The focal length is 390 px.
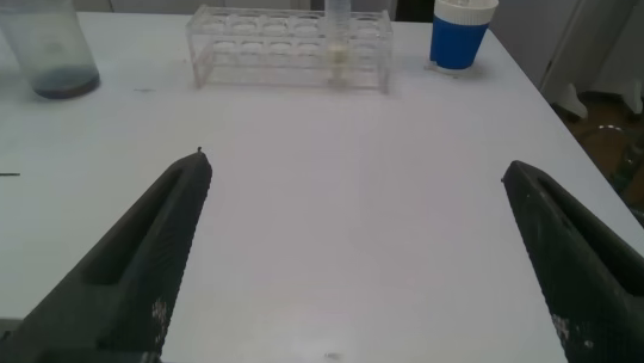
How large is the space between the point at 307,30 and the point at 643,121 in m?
1.87

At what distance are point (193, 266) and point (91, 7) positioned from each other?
1.44 m

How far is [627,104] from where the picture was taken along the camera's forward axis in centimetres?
173.8

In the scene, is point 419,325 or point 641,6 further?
point 641,6

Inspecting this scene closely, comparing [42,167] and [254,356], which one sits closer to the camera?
[254,356]

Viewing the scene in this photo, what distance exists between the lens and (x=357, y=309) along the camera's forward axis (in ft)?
0.86

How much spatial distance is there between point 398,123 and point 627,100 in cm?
188.1

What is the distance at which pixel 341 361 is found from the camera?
9.25 inches

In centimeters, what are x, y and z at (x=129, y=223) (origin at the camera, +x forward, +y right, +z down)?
(8.7, -4.3, 1.0)

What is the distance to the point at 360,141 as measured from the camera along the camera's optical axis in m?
0.40

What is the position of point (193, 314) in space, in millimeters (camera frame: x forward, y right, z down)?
(258, -86, 89)

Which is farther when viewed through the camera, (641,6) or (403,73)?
(641,6)

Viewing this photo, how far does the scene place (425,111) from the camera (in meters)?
0.45

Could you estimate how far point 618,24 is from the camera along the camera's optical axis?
1.61m

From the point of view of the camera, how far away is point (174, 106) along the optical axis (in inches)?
17.59

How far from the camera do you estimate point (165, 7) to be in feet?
4.47

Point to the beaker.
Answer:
(49, 41)

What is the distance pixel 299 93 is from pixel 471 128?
0.664 ft
